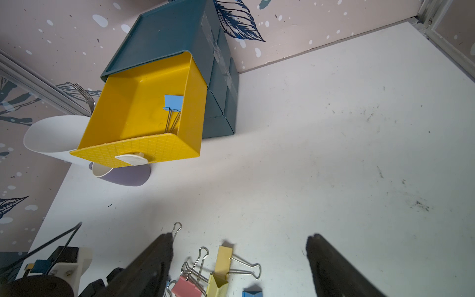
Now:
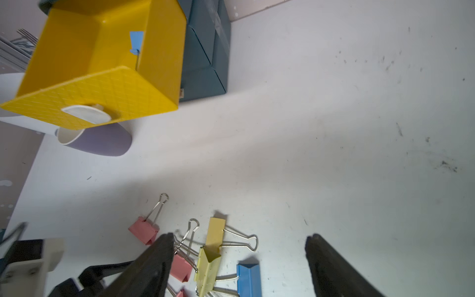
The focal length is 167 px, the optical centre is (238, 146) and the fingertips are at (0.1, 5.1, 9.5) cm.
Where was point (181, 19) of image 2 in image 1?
[204, 87]
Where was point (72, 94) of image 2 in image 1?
[125, 146]
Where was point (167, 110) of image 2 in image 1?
[191, 156]
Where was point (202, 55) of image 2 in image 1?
[217, 108]
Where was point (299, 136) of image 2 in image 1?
[297, 174]
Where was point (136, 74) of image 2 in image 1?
[176, 137]
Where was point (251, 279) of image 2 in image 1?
out of view
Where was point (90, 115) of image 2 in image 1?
[133, 160]
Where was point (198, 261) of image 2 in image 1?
[207, 287]
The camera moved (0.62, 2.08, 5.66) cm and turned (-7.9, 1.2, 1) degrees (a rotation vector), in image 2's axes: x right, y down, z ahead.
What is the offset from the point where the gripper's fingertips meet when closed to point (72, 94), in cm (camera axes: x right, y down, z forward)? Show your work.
Same point in image 1: (125, 146)
Lens distortion: small
With the camera's turn undone = (125, 146) rotated by (7.9, -1.2, -1) degrees = (119, 125)
Parallax in x = 119 - 72 = 47 px
Pixels from centre = 119 - 238 = -119 px
Depth = (focal length * move right - pixels from centre * move ahead) / parallax = (167 * 0.62 - (-119) * 5.66) / 47 = (103.54 - (-673.54)) / 47 = 777.08 / 47 = 16.5 cm
Right of the camera: about -16.4 cm
Down from the camera: about -4.9 cm
From the fingertips = (right, down, depth) - fingertips = (-16.4, -4.9, 16.5) - (0.1, 5.1, 9.5) = (-16.5, -10.0, 7.0) cm
Between the fingers? no
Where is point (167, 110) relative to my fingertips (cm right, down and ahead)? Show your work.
Same point in image 1: (191, 156)
Lens distortion: small, but non-square pixels can throw off triangulation
Estimated depth: about 19.4 cm
Right of the camera: about -8.3 cm
Down from the camera: about -4.0 cm
From the fingertips = (right, down, depth) - fingertips = (-8.3, -4.0, 19.4) - (0.1, 5.1, 9.5) = (-8.4, -9.1, 9.9) cm
Between the fingers? no
